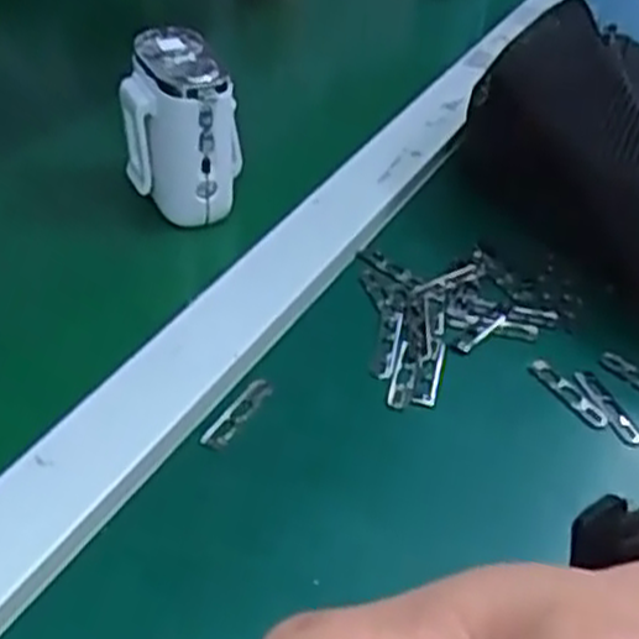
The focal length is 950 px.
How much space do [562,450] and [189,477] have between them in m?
0.15

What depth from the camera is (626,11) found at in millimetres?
667

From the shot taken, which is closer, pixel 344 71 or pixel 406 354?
pixel 406 354

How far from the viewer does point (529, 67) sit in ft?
1.73

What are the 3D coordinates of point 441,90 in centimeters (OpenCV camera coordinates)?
(8.2, -15.3, 63.1)

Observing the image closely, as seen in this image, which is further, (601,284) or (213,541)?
(601,284)

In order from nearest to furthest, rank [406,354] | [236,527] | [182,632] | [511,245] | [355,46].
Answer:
[182,632], [236,527], [406,354], [511,245], [355,46]

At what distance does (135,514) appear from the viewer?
355mm

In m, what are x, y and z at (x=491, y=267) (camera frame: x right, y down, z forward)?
(0.087, -0.026, 0.484)

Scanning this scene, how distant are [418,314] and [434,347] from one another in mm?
24

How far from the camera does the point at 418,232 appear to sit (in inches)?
20.72

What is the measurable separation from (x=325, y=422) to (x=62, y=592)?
4.95 inches

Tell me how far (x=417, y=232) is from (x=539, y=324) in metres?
0.10

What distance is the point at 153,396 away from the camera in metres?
0.40

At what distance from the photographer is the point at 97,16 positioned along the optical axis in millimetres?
897

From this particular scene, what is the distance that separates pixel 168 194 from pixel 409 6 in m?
0.46

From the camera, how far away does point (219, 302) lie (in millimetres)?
450

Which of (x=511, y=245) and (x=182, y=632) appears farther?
(x=511, y=245)

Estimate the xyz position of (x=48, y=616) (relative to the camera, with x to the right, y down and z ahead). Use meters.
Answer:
(-0.088, 0.096, 0.315)

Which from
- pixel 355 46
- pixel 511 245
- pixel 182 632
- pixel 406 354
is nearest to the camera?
pixel 182 632

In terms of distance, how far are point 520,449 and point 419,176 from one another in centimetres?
19.4

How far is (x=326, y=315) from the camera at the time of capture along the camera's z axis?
0.45 m

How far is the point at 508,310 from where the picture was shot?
0.46m
